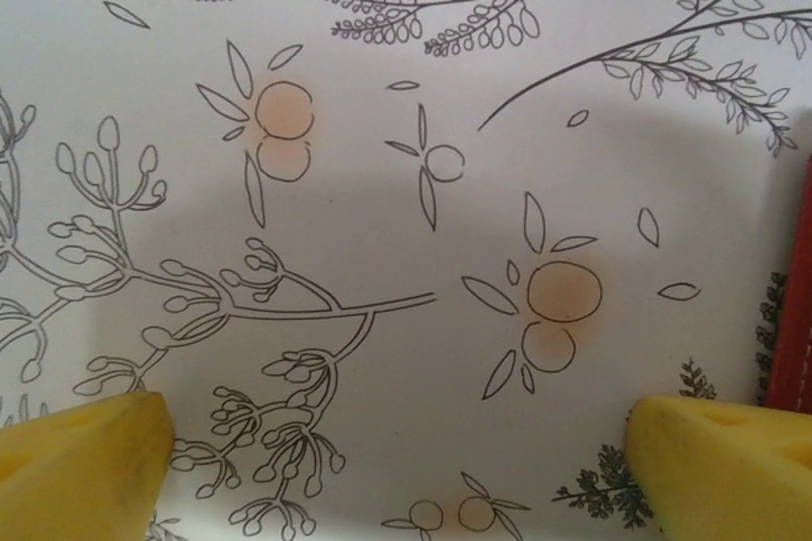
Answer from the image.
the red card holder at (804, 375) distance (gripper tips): 62 millimeters
